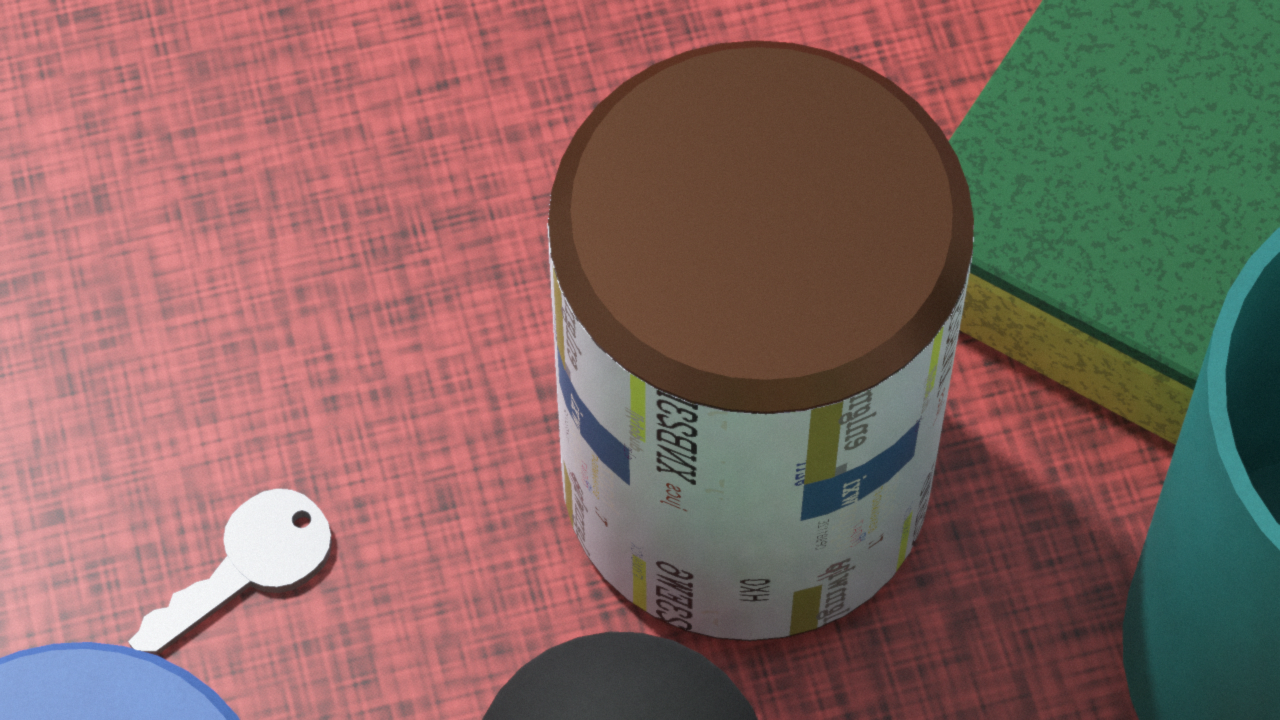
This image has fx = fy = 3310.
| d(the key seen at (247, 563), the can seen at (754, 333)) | 14.5 cm |
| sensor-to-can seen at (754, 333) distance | 56.0 cm |
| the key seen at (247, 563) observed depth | 65.7 cm |
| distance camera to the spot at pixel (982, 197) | 66.2 cm |
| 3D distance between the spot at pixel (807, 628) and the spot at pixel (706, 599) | 2.6 cm |
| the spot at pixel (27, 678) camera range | 52.5 cm |
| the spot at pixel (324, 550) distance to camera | 65.8 cm |
